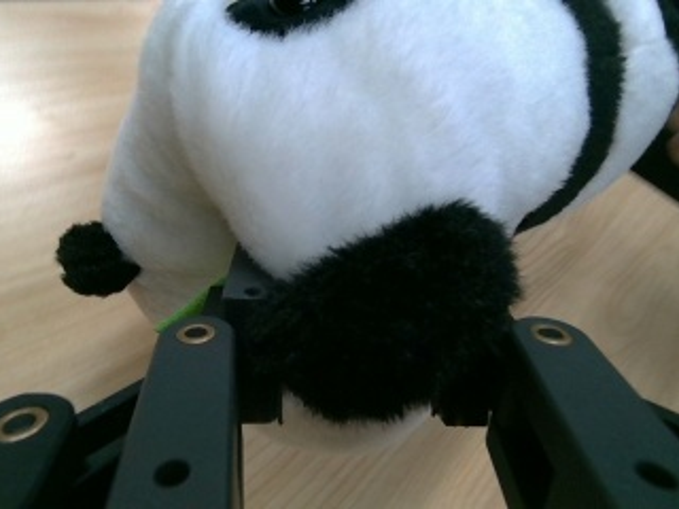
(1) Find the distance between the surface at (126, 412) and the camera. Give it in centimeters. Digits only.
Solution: 6.8
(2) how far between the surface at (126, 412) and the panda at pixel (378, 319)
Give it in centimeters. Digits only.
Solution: 4.2
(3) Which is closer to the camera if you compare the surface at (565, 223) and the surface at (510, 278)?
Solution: surface at (510, 278)
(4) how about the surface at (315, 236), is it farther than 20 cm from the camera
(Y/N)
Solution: N
